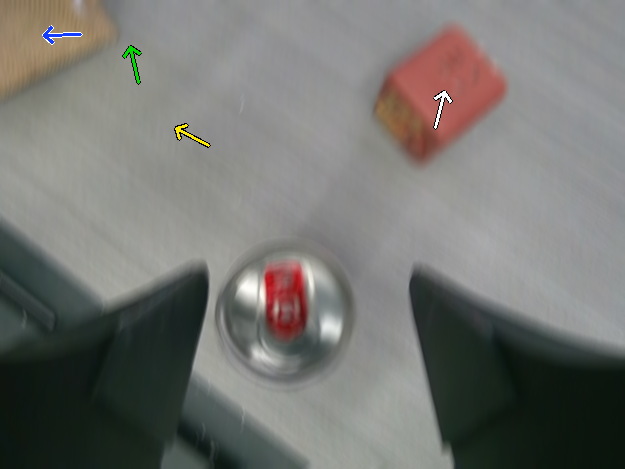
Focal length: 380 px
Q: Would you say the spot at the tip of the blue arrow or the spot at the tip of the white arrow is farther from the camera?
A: It would be the spot at the tip of the blue arrow.
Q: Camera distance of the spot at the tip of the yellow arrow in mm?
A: Depth: 282 millimeters.
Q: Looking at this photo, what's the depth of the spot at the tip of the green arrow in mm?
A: I'd estimate 289 millimeters.
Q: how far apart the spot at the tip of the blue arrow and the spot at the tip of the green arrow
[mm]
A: That's roughly 54 millimeters.
